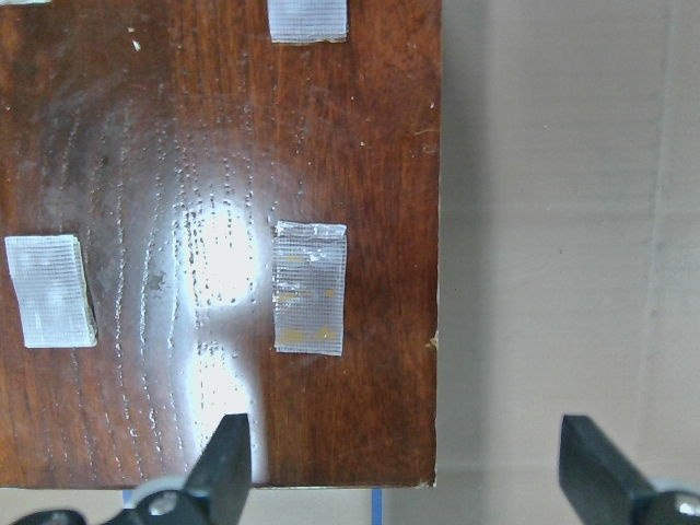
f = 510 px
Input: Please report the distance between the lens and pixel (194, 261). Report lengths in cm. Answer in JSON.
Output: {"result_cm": 23.3}
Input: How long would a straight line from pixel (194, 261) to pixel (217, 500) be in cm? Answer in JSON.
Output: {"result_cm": 13.6}
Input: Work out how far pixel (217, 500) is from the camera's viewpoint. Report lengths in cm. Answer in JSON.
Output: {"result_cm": 11.5}
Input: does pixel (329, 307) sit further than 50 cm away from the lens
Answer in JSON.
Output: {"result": false}
